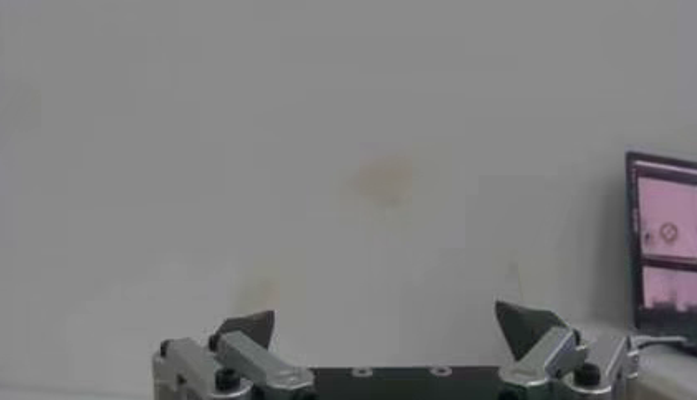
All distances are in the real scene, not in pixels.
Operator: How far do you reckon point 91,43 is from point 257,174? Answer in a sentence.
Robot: Point 91,43 and point 257,174 are 27.9 centimetres apart.
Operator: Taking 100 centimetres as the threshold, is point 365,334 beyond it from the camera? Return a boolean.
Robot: false
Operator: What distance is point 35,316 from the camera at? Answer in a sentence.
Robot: Looking through the camera, point 35,316 is about 71.6 centimetres away.
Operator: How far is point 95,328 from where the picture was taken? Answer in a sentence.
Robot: Point 95,328 has a depth from the camera of 72.5 centimetres.
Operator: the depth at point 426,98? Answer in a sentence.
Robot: The estimated depth of point 426,98 from the camera is 78.3 centimetres.
